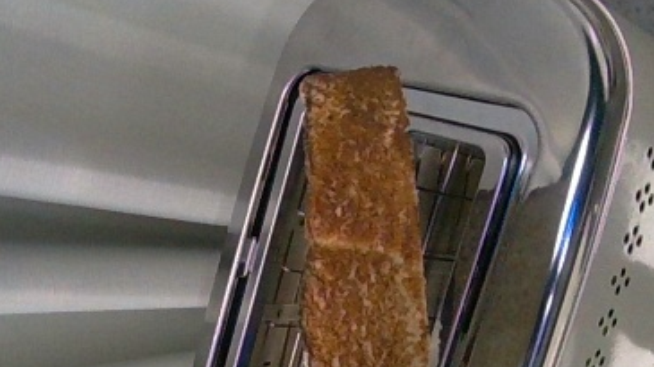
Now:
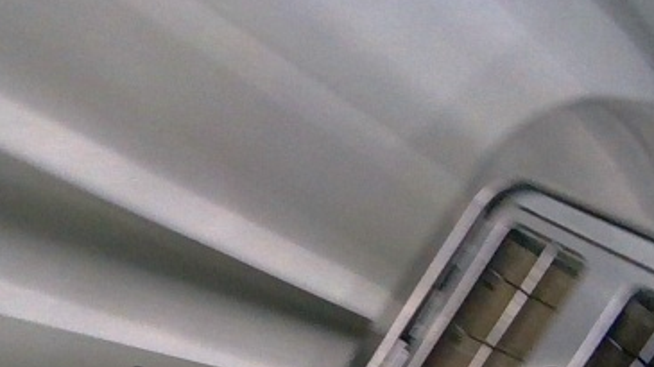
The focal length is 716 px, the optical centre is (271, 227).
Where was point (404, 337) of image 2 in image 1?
[253, 232]
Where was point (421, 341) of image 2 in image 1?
[265, 230]
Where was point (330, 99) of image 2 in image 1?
[154, 40]
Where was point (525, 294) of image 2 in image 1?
hidden
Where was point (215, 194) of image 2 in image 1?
[61, 156]
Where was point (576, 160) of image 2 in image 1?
[344, 35]
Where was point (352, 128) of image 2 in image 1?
[184, 61]
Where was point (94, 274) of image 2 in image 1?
out of view
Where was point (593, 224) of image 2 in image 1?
hidden
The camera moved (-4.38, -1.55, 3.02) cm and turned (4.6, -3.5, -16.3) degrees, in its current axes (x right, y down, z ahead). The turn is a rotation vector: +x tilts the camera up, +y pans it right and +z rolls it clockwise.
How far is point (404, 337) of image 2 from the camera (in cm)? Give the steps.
In image 1: (253, 232)
Lens distortion: small
Corrected for the turn = (253, 232) rotated by (-4.6, 3.5, 16.3) degrees = (287, 290)
Shift in x = 287 − 404 = -117 px
Pixels from centre = 287 − 271 = 16 px
Depth = (focal length × move right − pixels from centre × move ahead) / shift = (716 × (-4.38) − 16 × 3.02) / (-117) = (-3136.08 − 48.32) / (-117) = -3184.4 / (-117) = 27.2 cm
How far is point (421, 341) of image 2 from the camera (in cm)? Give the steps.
In image 1: (265, 230)
Lens distortion: small
Corrected for the turn = (265, 230) rotated by (-4.6, 3.5, 16.3) degrees = (300, 291)
Shift in x = 300 − 421 = -121 px
Pixels from centre = 300 − 271 = 29 px
Depth = (focal length × move right − pixels from centre × move ahead) / shift = (716 × (-4.38) − 29 × 3.02) / (-121) = (-3136.08 − 87.58) / (-121) = -3223.66 / (-121) = 26.6 cm
